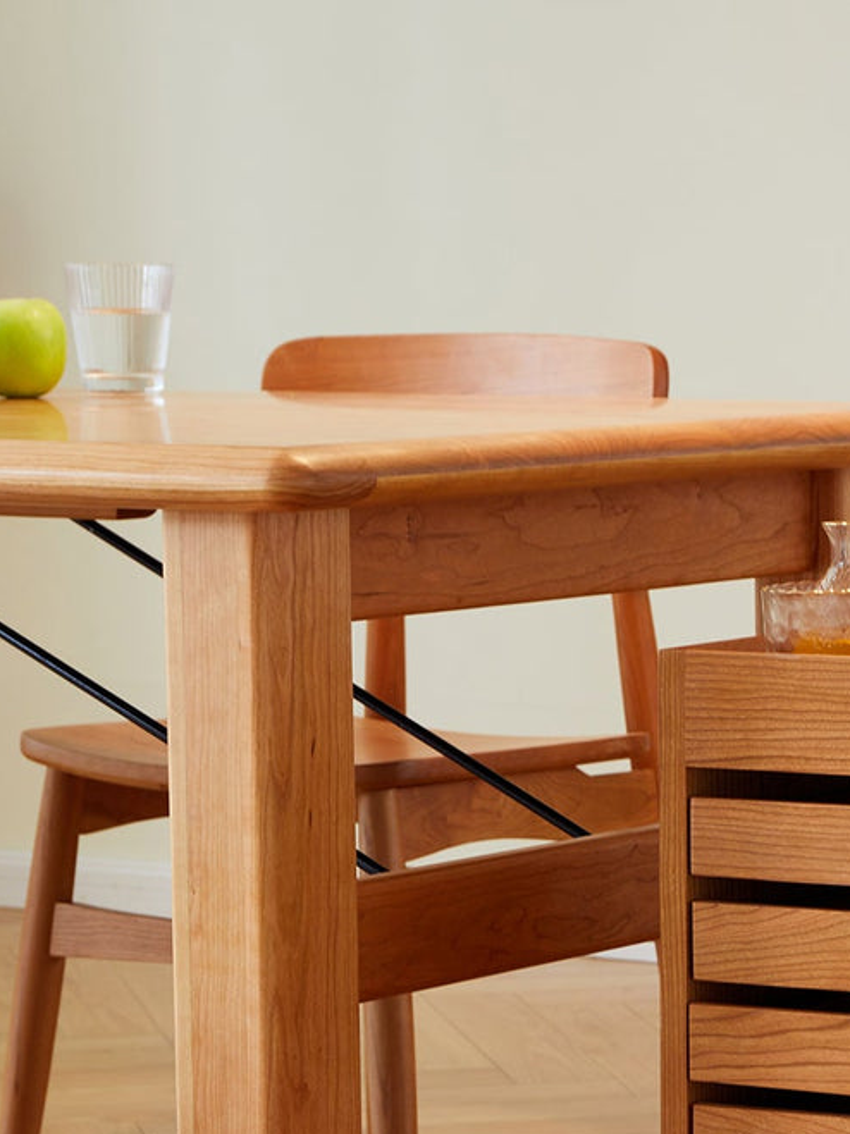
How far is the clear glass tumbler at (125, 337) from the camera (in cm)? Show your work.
Endpoints: (118, 263), (118, 393)
Physical span ~ 11.1 cm
Span in the image = 393 - 263 = 130 px
Focal length ~ 5690 px
Distance = focal length * physical span / span in the image = 5690 * 11.1 / 130 = 485.8 cm
